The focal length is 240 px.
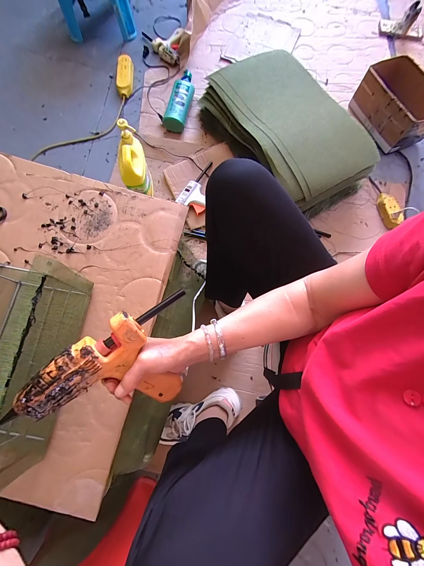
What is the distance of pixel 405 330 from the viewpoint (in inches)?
8.02

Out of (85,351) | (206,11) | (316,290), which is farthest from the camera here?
(206,11)

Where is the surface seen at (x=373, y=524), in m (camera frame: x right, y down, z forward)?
(0.119, 0.179, 0.178)

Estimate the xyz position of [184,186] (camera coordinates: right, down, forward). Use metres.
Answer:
(-0.103, -0.358, 0.886)

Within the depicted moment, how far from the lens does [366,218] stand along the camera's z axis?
34.39 inches

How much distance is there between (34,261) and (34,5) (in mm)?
1535

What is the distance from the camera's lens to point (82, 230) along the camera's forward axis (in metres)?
0.48

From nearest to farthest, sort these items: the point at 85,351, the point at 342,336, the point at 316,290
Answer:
the point at 342,336, the point at 85,351, the point at 316,290

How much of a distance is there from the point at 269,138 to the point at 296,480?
0.84 meters

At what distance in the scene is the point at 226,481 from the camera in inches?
13.26

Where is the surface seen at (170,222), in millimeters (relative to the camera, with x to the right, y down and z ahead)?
(-82, -122, 482)

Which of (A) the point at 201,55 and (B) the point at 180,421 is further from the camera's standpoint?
(A) the point at 201,55

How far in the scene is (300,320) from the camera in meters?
0.36

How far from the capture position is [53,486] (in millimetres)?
378

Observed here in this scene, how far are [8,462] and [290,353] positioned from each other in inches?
18.64

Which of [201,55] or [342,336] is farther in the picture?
[201,55]

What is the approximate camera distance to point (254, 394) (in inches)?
28.70

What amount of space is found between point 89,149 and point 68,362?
936 mm

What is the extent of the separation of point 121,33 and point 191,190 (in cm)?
81.7

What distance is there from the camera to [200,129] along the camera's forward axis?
0.95 meters

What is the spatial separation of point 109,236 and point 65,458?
1.274 feet

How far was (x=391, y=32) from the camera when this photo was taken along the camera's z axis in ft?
3.62
